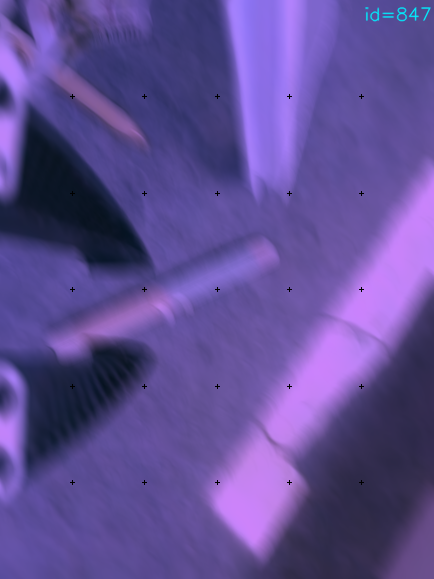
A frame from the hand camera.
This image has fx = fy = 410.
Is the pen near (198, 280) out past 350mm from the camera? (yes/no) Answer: no
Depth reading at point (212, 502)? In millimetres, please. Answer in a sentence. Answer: Measured from the camera, point (212, 502) is 272mm away.
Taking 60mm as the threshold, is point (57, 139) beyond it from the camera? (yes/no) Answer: yes
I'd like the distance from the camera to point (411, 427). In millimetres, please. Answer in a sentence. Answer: From where the picture was taken, point (411, 427) is about 303mm away.
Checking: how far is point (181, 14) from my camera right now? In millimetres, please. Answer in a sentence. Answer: The depth of point (181, 14) is 228mm.
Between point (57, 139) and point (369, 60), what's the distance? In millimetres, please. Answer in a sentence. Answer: The Euclidean distance from point (57, 139) to point (369, 60) measures 245mm.
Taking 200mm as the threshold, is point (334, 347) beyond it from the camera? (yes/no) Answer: yes
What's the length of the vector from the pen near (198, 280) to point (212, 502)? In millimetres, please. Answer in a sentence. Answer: The distance from the pen near (198, 280) to point (212, 502) is 149mm.
